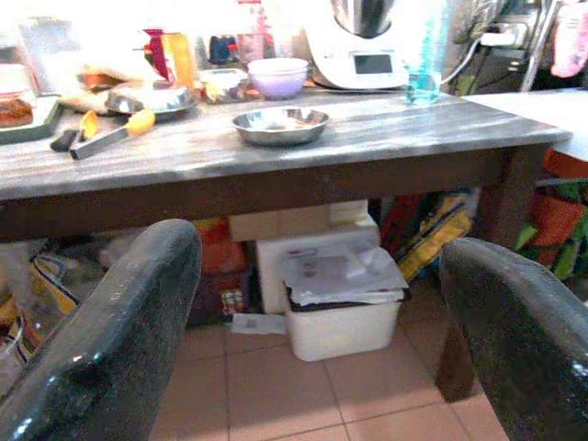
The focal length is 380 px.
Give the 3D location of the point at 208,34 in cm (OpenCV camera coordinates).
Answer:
(-23.9, -50.2, 100.1)

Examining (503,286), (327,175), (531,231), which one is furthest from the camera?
(531,231)

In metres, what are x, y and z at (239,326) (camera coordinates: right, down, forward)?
(-0.182, 0.333, 1.178)

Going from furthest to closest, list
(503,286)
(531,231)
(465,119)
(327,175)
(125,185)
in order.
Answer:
1. (531,231)
2. (465,119)
3. (327,175)
4. (125,185)
5. (503,286)

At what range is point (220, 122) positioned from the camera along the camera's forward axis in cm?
70.1

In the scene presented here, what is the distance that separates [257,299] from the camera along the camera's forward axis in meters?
1.212

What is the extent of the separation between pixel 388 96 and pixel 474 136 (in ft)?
1.069

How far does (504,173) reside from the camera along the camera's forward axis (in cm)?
62.8

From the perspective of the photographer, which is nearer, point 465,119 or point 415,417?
point 465,119

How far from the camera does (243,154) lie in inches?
20.75

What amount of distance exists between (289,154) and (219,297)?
0.746 m

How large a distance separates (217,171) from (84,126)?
298 millimetres

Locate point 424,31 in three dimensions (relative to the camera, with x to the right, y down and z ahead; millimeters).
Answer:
(246, -367, 721)

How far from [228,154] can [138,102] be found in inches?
11.03

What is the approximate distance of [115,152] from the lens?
563 mm

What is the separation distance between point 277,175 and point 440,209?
0.644 meters

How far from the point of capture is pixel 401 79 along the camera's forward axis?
2.899 ft

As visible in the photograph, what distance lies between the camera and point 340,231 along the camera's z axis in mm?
1116

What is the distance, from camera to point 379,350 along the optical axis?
42.98 inches

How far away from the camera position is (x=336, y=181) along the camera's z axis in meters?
0.560

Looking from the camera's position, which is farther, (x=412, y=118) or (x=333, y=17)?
(x=333, y=17)

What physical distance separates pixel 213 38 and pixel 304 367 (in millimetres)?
928

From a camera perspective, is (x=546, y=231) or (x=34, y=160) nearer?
(x=34, y=160)
